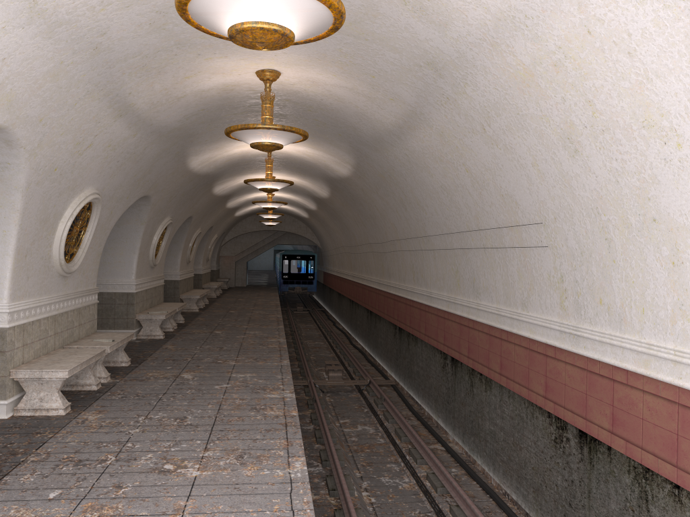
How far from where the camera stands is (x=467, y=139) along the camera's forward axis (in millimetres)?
6372

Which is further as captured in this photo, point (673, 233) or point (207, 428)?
point (207, 428)

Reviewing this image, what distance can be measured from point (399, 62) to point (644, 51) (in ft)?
9.22

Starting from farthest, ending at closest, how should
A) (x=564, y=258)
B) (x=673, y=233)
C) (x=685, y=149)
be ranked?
(x=564, y=258) > (x=673, y=233) > (x=685, y=149)

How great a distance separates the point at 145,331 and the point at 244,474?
833cm

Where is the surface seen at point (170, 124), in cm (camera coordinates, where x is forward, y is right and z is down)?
(839, -246, -188)

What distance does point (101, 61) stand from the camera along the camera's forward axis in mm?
5421

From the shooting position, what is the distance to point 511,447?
281 inches

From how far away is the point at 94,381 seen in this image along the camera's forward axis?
7.80 m

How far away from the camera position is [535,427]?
21.4 ft

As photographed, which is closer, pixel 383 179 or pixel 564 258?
pixel 564 258

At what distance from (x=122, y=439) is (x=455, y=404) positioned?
5.28m

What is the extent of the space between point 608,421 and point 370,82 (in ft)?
13.9

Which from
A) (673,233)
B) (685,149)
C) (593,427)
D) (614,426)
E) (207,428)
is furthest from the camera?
(207,428)

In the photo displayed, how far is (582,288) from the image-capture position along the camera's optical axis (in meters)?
5.31

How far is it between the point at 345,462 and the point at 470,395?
203cm

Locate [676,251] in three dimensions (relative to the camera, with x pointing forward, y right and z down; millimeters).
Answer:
(4004, 2219, -47)

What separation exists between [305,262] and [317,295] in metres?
3.94

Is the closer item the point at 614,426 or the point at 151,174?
the point at 614,426

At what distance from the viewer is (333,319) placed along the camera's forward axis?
26623mm

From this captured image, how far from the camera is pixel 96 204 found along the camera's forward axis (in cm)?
827

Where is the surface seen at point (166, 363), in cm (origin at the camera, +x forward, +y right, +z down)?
(978, -293, 171)

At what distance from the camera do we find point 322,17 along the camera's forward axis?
351 cm
